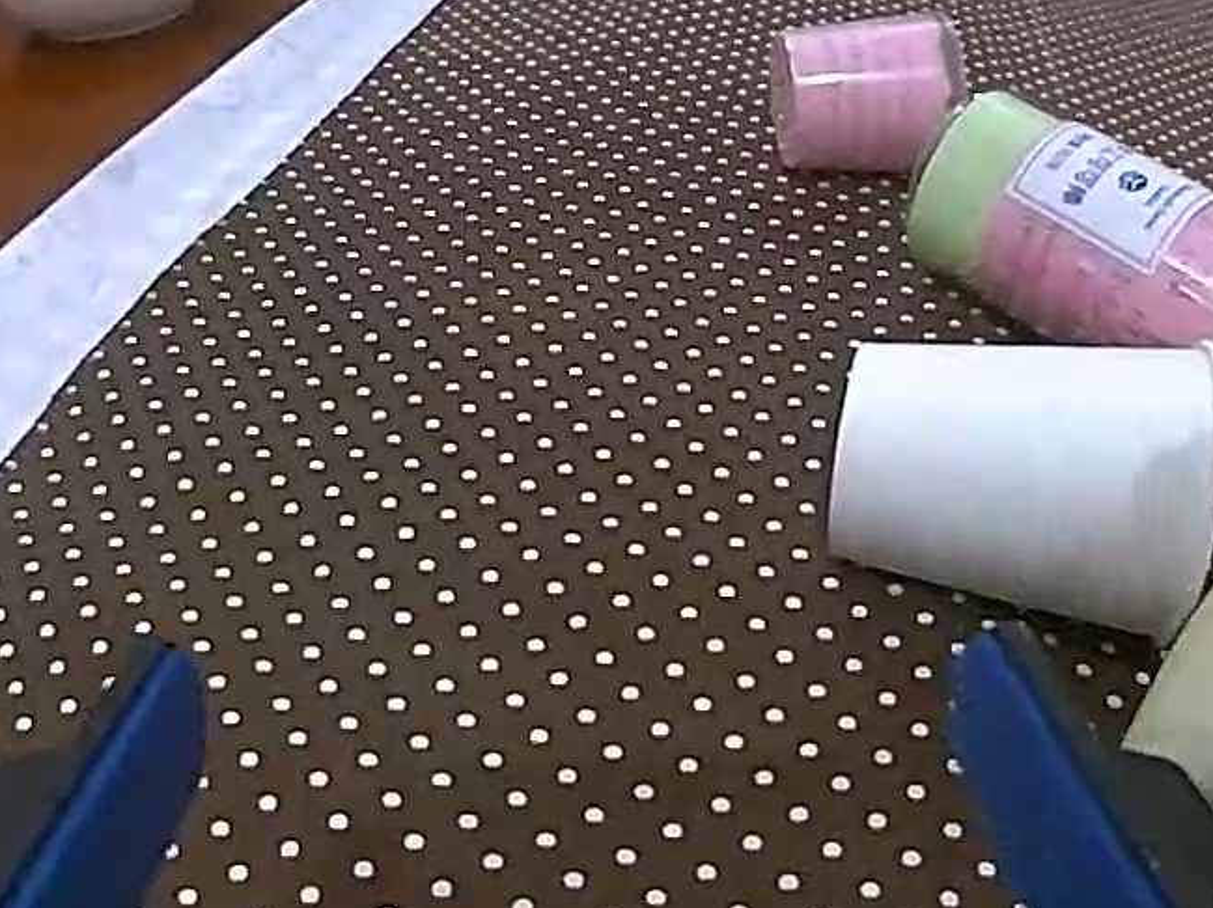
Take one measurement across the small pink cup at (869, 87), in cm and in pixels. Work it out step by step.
Actual size ≈ 5.8 cm
Edge pixels: (869, 21), (869, 172)
Size in the image = 172 − 21 = 151 px
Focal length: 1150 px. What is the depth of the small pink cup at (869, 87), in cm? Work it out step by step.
Depth = focal length × actual size / size in the image = 1150 × 5.8 / 151 = 44.2 cm
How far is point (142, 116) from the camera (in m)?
0.485
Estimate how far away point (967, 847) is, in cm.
21.0
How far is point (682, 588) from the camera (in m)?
0.269
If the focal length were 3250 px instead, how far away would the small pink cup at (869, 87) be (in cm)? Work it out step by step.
Depth = focal length × actual size / size in the image = 3250 × 5.8 / 151 = 124.8 cm
